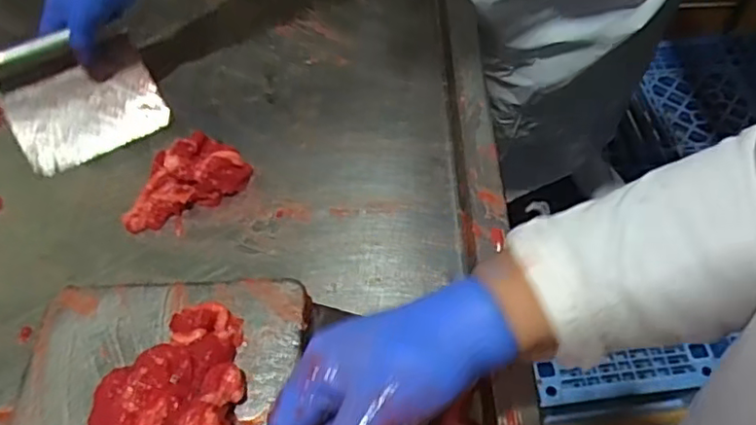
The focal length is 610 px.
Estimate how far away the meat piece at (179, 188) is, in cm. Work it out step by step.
Opposite edges: (122, 223), (252, 166)
Real span ~ 14.7 cm
Span in the image = sqrt((252 - 122)**2 + (223 - 166)**2) = 142 px
Depth = focal length * real span / span in the image = 610 * 14.7 / 142 = 63.1 cm
